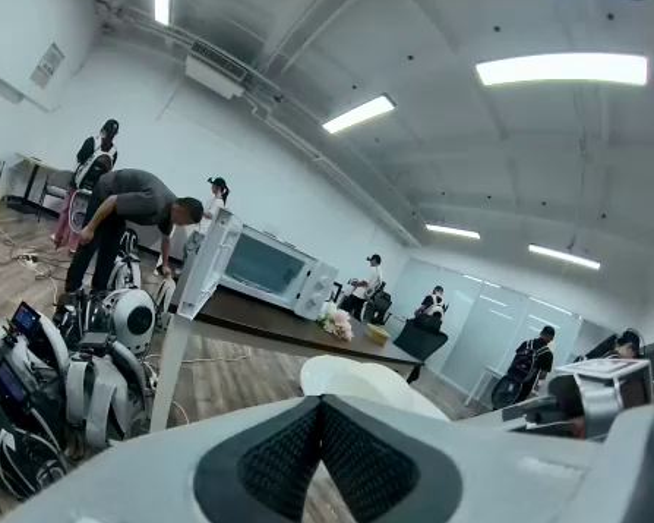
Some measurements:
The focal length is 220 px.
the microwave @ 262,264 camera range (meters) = 0.86
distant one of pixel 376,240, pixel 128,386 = pixel 376,240
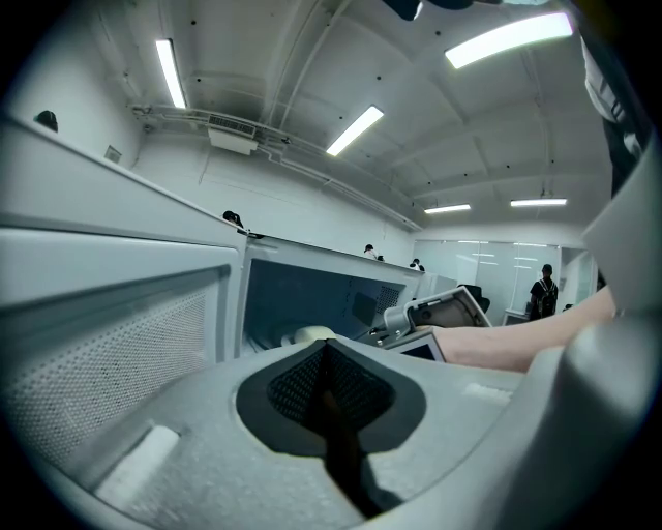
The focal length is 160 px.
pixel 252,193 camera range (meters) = 3.03
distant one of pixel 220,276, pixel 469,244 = pixel 469,244
